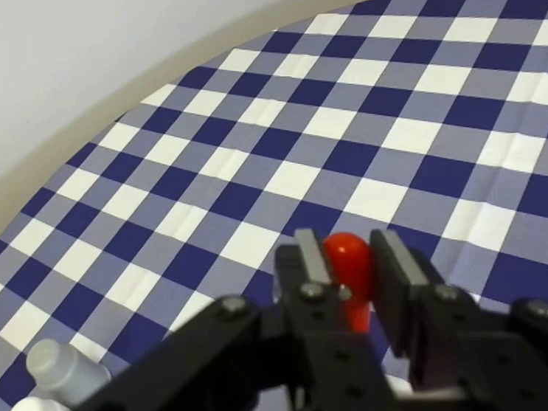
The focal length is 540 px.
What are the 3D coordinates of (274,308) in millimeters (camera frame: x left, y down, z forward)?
(0, 24, 125)

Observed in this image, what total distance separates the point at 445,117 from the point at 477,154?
5.8 centimetres

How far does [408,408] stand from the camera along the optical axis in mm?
89

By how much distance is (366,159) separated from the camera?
1.725 feet

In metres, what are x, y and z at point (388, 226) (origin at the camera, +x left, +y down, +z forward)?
(-0.097, 0.018, 0.467)

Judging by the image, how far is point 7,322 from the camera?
1.721 feet

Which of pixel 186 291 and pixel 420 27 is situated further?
pixel 420 27

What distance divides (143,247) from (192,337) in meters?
0.45

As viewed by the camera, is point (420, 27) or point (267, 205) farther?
point (420, 27)

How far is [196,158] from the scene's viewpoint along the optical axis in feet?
1.98

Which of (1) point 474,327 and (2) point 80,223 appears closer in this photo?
(1) point 474,327

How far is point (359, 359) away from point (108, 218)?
521mm

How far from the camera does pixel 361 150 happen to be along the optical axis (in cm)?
53.5

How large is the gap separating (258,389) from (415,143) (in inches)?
17.03

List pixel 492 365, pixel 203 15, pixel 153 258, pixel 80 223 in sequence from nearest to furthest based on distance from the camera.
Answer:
pixel 492 365 < pixel 153 258 < pixel 80 223 < pixel 203 15

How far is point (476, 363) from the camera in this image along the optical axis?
9.9 centimetres

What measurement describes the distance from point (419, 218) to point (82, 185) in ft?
1.28

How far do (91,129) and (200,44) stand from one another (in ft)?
0.69

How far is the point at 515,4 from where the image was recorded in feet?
1.99

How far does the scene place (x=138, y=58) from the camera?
0.77m

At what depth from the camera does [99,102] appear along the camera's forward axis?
76.8 centimetres

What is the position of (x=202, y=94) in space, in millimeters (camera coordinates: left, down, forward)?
(91, -140, 680)

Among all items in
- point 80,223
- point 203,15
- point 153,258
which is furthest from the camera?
point 203,15
